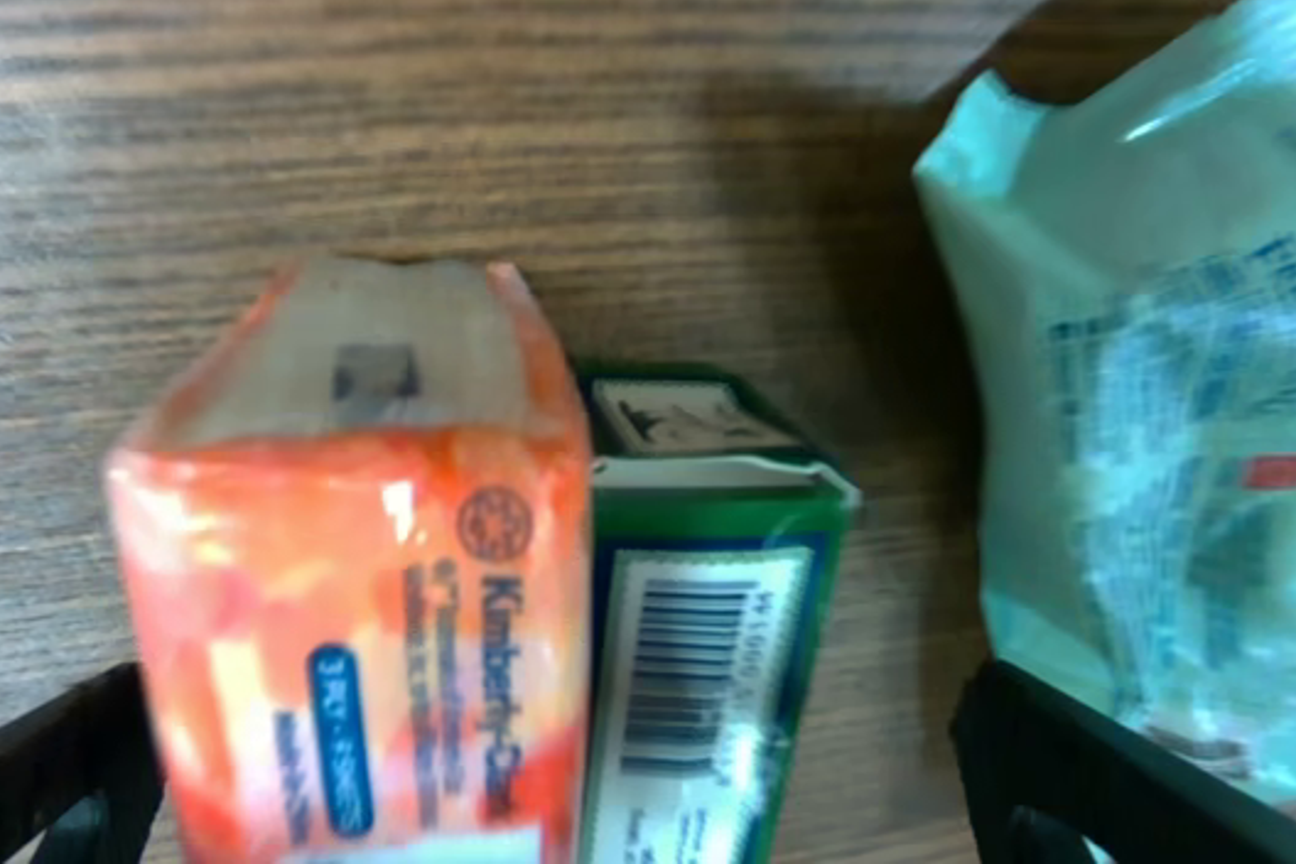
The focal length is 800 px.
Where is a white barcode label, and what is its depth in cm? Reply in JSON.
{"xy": [703, 609], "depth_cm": 7.0}
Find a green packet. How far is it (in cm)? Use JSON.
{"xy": [725, 504], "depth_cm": 6.7}
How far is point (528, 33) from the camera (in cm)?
8.0
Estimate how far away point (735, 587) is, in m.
0.069
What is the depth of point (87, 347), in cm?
8.4
